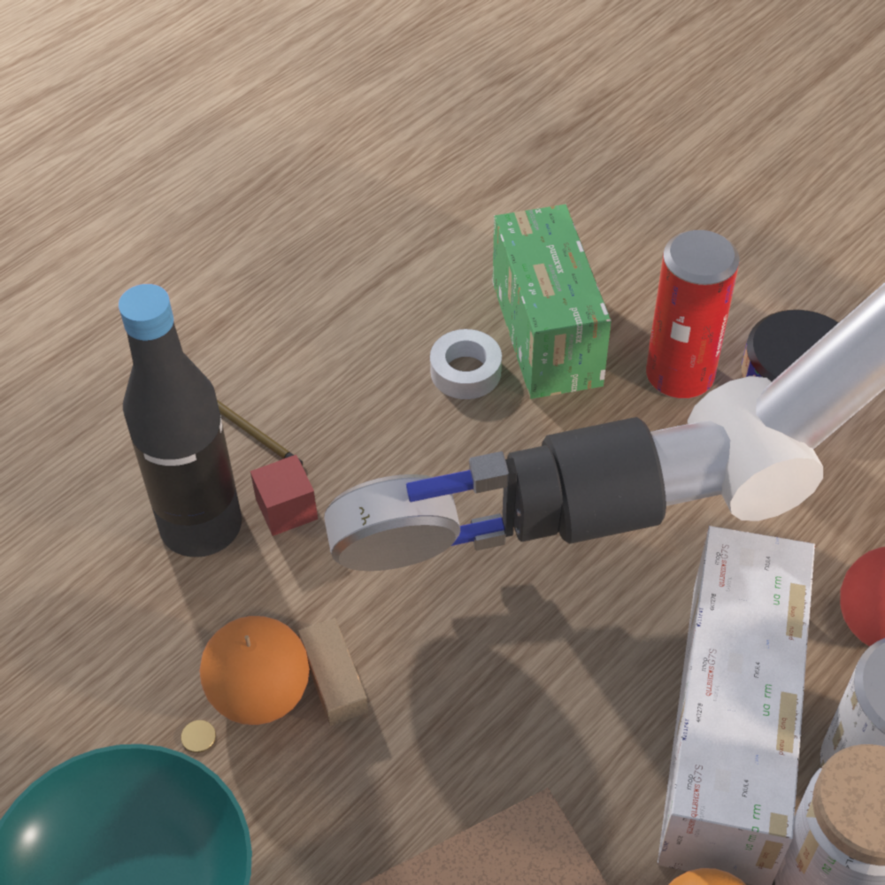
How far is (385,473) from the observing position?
1.065 meters

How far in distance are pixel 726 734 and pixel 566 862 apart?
0.121 m

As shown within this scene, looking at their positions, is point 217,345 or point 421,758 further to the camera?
point 217,345

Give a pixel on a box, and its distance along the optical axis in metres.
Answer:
[740, 708], 0.860 metres

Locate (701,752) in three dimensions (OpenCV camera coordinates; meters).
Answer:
(0.151, 0.181, 0.843)

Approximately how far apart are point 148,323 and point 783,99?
0.716m

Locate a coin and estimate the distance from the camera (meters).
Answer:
(198, 736), 0.935 meters

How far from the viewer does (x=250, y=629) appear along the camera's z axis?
2.998 feet

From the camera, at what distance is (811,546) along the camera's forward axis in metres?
0.930

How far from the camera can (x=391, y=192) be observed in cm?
124.9

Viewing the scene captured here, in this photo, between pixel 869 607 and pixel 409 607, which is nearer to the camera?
pixel 869 607

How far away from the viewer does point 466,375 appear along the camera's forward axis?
109.7cm

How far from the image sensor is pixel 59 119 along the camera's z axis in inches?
51.74

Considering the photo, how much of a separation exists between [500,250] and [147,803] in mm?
491

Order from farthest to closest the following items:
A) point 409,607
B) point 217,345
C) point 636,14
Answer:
1. point 636,14
2. point 217,345
3. point 409,607

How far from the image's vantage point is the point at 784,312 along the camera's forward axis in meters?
1.110

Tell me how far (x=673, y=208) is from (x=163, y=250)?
1.421 feet

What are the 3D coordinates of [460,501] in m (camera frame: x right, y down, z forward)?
(0.013, 0.043, 1.049)

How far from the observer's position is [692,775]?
2.738ft
